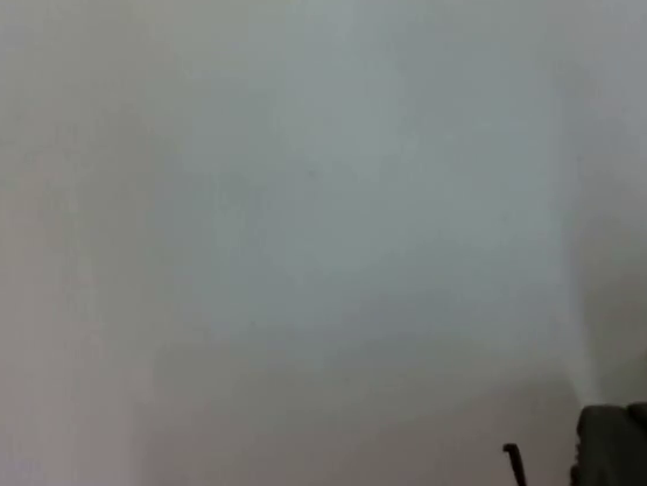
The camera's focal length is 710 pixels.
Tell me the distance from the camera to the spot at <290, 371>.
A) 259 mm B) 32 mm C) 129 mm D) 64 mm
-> C
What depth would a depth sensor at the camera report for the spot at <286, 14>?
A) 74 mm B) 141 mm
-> B
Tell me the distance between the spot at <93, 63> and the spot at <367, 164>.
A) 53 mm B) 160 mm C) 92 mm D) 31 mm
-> A
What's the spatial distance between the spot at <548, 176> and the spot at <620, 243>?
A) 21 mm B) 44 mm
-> A
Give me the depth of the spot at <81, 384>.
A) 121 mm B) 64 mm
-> A
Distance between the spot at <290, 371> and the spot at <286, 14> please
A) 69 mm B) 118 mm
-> A
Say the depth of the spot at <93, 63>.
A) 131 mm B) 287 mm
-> A
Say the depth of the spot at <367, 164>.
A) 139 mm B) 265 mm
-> A
